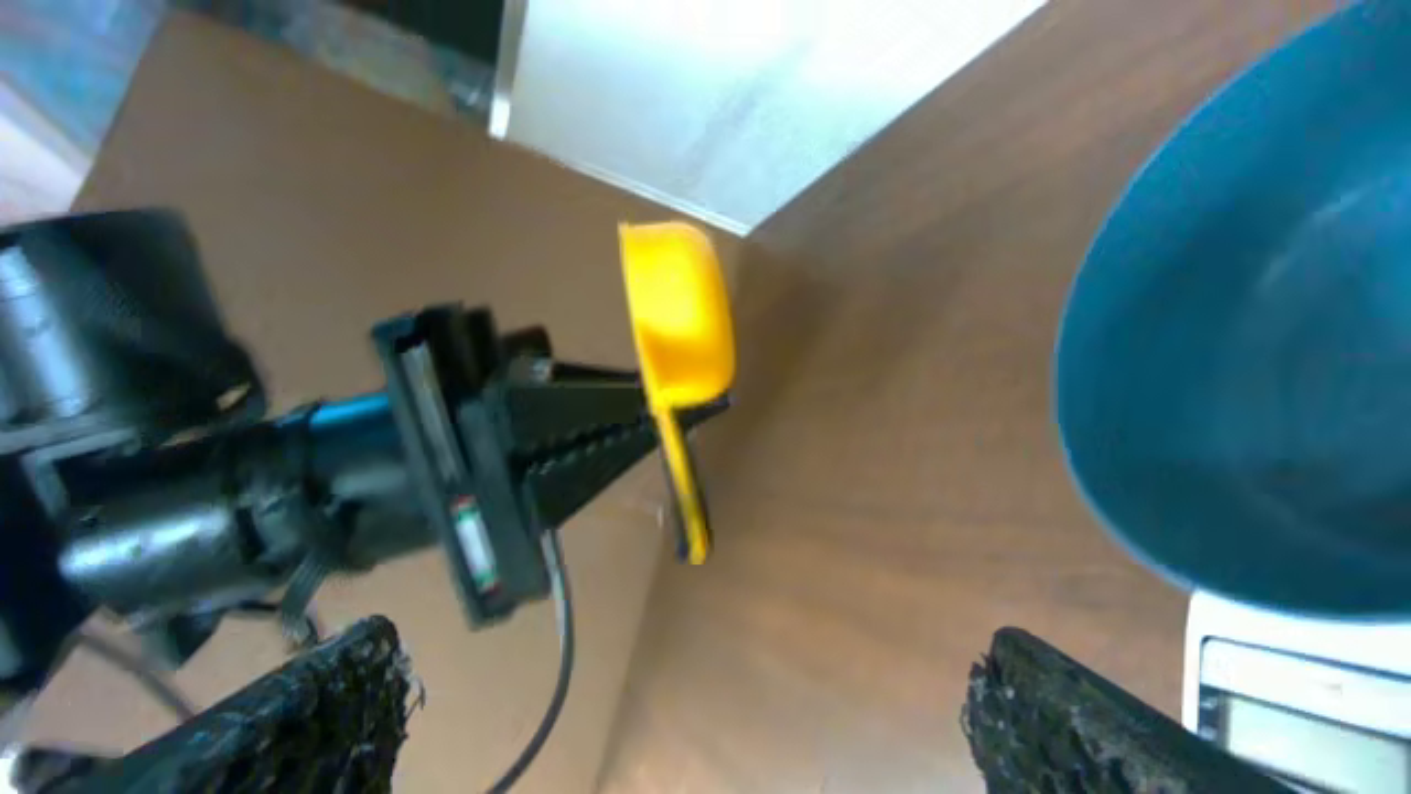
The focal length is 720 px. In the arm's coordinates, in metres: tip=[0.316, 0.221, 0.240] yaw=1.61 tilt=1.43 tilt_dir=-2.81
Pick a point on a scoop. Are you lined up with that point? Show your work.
Scoop: pixel (677, 331)
Where the gripper would land if lowered straight down: right of the image
Gap right in the image ≈ -0.042 m
Gap up in the image ≈ 0.127 m
Image right, in the arm's axes = (cos(yaw), sin(yaw)) = (cos(1.61), sin(1.61)) = (-0.039, 0.999)
Image up, in the arm's axes = (-sin(yaw), cos(yaw)) = (-0.999, -0.039)
Move = gap right * image right + gap up * image up = -0.042 * (-0.039, 0.999) + 0.127 * (-0.999, -0.039) = (-0.125, -0.047) m
Target = tip + move = (0.316, 0.221) + (-0.125, -0.047) = (0.191, 0.174) m
Distance to move = sqrt((-0.125)^2 + (-0.047)^2) = 0.134 m
Lined up (within 0.02 m)? 0.134 >= 0.02, so no
